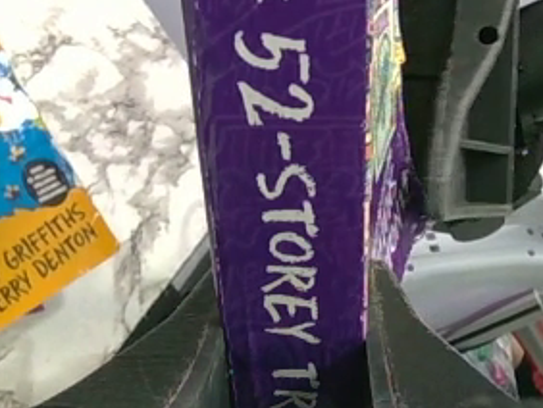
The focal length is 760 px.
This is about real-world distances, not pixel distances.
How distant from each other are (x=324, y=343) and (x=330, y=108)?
0.112ft

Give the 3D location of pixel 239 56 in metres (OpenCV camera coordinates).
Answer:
(-0.003, -0.016, 0.082)

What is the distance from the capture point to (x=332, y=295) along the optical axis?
0.319 ft

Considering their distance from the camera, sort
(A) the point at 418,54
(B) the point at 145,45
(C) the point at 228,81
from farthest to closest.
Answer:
(B) the point at 145,45
(A) the point at 418,54
(C) the point at 228,81

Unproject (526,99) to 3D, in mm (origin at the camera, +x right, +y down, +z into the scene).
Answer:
(120, -50, 345)

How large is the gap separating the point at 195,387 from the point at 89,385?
0.012 metres

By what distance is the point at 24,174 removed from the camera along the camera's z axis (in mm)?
467

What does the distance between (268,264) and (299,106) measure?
0.022 metres

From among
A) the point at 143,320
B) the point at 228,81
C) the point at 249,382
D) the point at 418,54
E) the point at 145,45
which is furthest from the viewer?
the point at 145,45

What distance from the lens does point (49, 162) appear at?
0.485 m

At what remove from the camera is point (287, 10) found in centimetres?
7.9

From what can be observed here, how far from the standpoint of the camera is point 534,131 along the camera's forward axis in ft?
1.211

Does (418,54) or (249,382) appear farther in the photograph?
(418,54)

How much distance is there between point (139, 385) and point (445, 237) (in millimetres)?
496

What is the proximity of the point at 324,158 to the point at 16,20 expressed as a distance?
22.73 inches

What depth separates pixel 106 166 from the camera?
621 mm

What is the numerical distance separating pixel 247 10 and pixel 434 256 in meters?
0.498

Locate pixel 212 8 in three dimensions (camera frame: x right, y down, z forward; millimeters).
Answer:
(-6, -20, 79)

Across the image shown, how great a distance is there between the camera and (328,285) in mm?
97

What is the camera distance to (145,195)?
645mm

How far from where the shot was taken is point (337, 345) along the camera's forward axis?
0.102 m
